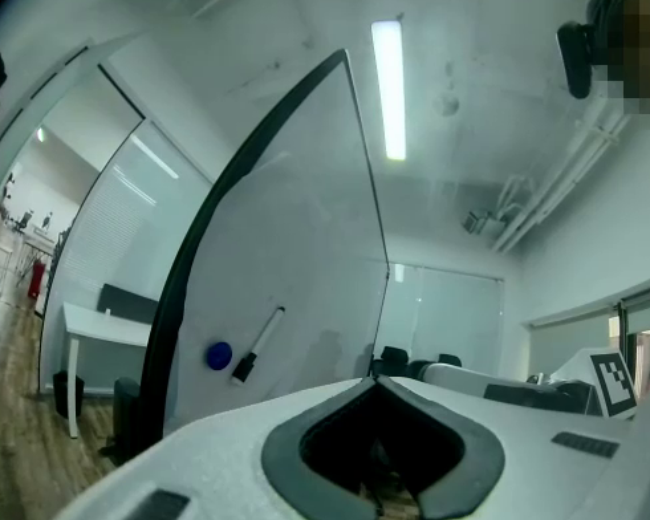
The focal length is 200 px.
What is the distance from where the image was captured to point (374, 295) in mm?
955

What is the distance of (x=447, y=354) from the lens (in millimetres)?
2009

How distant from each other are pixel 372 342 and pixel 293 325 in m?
0.911

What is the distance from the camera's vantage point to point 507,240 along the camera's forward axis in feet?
6.902

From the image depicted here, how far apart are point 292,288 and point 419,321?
254.4 cm

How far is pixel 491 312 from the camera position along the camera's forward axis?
2.024 meters

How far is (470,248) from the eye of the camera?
2483 millimetres

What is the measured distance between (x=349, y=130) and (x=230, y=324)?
1.416 ft

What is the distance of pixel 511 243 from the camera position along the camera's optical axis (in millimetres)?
2033

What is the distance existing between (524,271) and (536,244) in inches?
17.06

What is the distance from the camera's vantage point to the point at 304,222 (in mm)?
308

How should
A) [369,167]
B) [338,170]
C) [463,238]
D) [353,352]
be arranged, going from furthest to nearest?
1. [463,238]
2. [353,352]
3. [369,167]
4. [338,170]

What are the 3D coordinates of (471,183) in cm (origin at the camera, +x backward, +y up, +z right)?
(-234.1, 117.2, 205.2)

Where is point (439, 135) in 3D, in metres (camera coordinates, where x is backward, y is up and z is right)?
(-2.020, 1.579, 1.327)

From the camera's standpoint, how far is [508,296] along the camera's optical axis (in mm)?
1992

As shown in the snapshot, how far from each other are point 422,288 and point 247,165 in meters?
2.778

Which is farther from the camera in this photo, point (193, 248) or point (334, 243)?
point (334, 243)

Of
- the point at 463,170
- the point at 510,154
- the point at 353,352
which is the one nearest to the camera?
the point at 353,352

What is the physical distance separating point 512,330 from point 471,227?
1.618 metres

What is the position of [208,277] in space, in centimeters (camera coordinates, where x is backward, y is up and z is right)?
(-17.5, -1.4, -10.5)

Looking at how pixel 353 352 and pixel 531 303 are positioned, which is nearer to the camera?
pixel 353 352

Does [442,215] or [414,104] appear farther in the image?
[442,215]

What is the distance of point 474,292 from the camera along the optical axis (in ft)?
7.313
